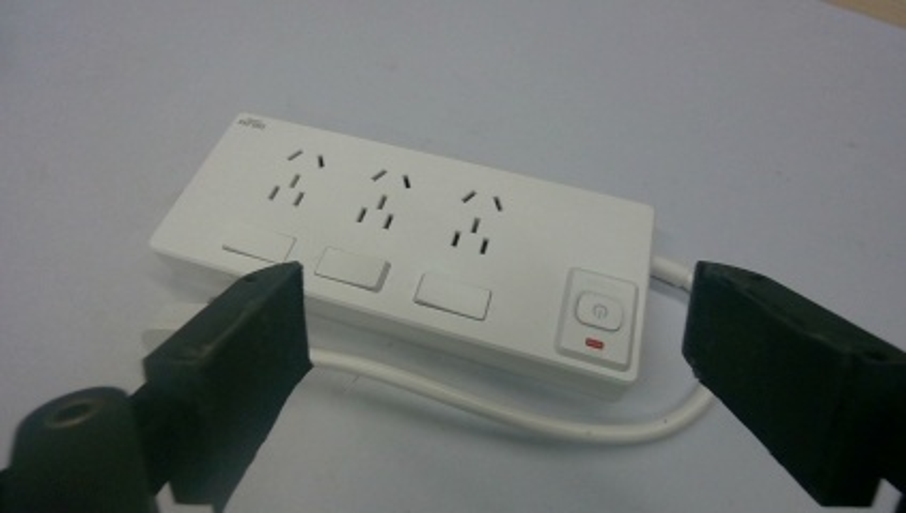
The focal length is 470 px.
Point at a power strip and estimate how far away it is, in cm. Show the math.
Pixel: (479, 261)
Edges: (192, 183), (643, 306)
Size in the image = sqrt((643 - 192)**2 + (306 - 183)**2) = 467 px
Real size ~ 21.0 cm
Distance = focal length * real size / size in the image = 470 * 21.0 / 467 = 21.1 cm
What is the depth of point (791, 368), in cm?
7.2
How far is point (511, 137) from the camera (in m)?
0.26
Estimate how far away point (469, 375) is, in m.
0.20
